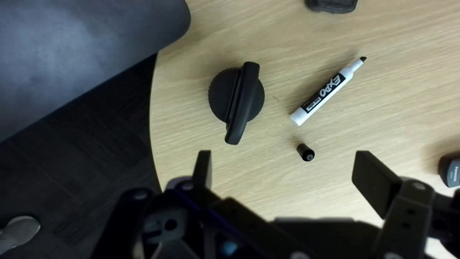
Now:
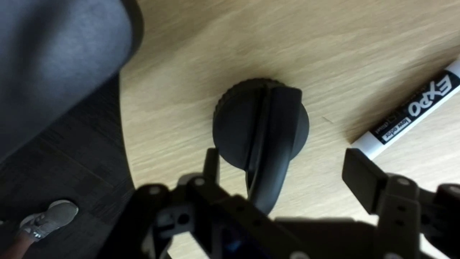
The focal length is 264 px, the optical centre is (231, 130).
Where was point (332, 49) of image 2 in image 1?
[278, 55]
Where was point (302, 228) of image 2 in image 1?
on the gripper
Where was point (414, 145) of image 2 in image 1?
[327, 120]
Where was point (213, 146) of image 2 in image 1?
[206, 109]
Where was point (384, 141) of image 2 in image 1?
[307, 111]
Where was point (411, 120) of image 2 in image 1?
[321, 99]
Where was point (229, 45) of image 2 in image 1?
[222, 46]
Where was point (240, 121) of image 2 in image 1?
[226, 88]
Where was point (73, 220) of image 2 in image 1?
[32, 239]
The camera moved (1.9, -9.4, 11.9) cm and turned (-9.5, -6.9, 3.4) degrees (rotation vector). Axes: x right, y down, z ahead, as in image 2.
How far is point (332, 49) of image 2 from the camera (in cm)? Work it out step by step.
In image 1: (278, 55)
Lens distortion: small
Corrected for the turn = (278, 55) rotated by (9.5, 6.9, -3.4) degrees = (310, -2)
Disparity in y = -2 - 49 = -51 px
Pixels from centre = -2 - 130 = -132 px
Depth = (focal length · move down - pixels from centre · move ahead) / disparity = (264 · (-9.4) - (-132) · 11.9) / (-51) = (-2481.6 - (-1570.8)) / (-51) = -910.8 / (-51) = 17.9 cm
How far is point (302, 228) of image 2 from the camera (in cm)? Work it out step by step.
In image 1: it moves with the camera, so can't triangulate
Depth by eye ≈ 9.3 cm
